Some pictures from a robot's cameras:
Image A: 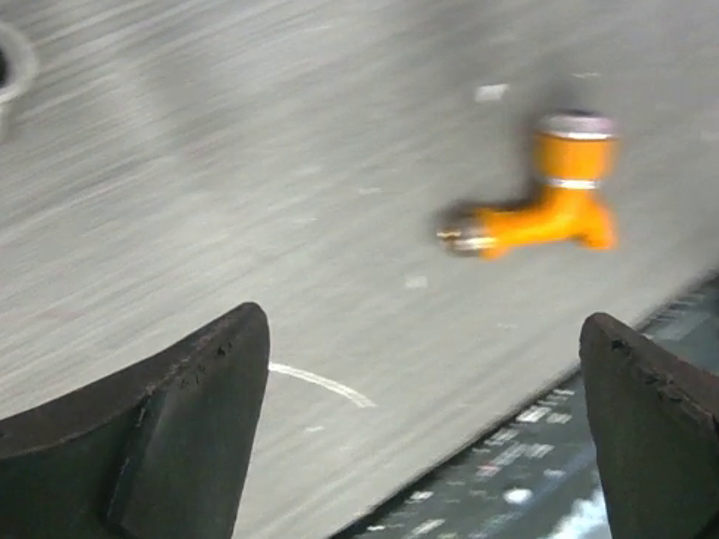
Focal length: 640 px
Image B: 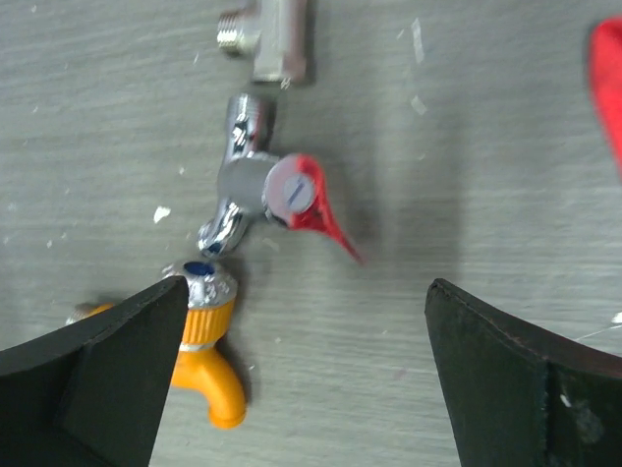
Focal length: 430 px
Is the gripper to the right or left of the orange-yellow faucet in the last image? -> right
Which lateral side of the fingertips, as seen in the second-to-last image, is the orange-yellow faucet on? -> right
